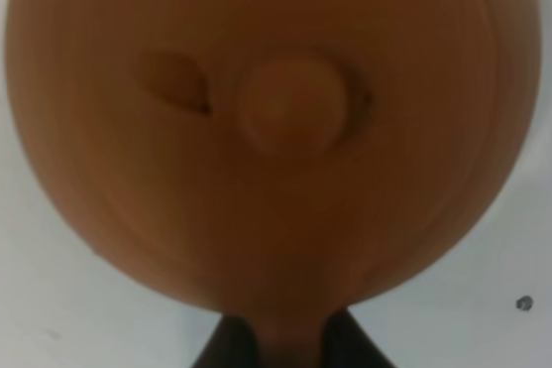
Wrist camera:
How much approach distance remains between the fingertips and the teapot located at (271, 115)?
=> 1.3 inches
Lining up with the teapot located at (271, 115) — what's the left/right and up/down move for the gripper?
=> left by 0.1 inches, up by 1.4 inches
